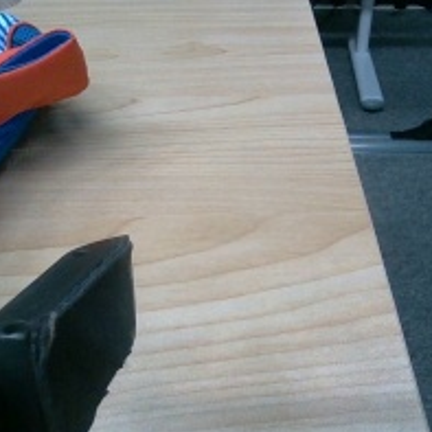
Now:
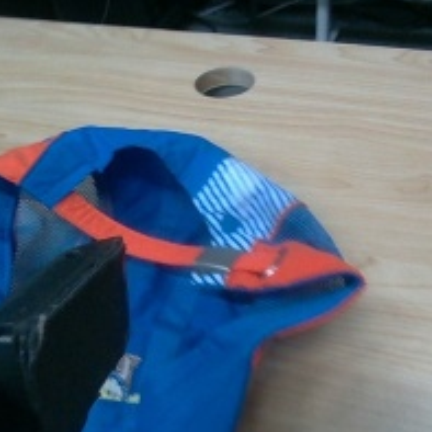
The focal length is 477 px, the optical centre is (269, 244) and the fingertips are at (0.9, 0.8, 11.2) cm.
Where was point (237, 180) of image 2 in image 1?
out of view
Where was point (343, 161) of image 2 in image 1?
[112, 41]
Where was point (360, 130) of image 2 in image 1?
[130, 21]
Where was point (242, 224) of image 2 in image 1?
out of view
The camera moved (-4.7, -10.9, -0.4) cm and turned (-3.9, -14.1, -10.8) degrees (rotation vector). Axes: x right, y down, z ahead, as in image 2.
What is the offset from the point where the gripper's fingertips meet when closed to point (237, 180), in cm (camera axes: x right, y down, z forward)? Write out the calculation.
Same point in image 1: out of view, so can't triangulate
Depth ~ 23.5 cm
Right of the camera = (x - centre x) * depth / focal length = (237 - 269) * 23.5 / 477 = -1.6 cm
Down from the camera = (y - centre y) * depth / focal length = (180 - 244) * 23.5 / 477 = -3.2 cm
From the fingertips = (right, down, depth) - fingertips = (-1.6, -3.2, 23.5) - (0.9, 0.8, 11.2) = (-2.5, -4.0, 12.3) cm
Between the fingers? no
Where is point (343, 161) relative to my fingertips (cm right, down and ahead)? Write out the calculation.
Same point in image 1: (112, 41)
Lens distortion: small
Corrected for the turn = (112, 41) rotated by (3.9, 14.1, 10.8) degrees = (274, -5)
Shift in y = -5 - 161 = -166 px
Pixels from centre = -5 - 244 = -249 px
Depth = (focal length * move down - pixels from centre * move ahead) / shift = (477 * (-10.9) - (-249) * (-0.4)) / (-166) = (-5199.3 - 99.6) / (-166) = -5298.9 / (-166) = 31.9 cm
Right of the camera = (x - centre x) * depth / focal length = (343 - 269) * 31.9 / 477 = 4.9 cm
Down from the camera = (y - centre y) * depth / focal length = (161 - 244) * 31.9 / 477 = -5.6 cm
From the fingertips = (right, down, depth) - fingertips = (4.9, -5.6, 31.9) - (0.9, 0.8, 11.2) = (4.0, -6.4, 20.7) cm
Between the fingers? no
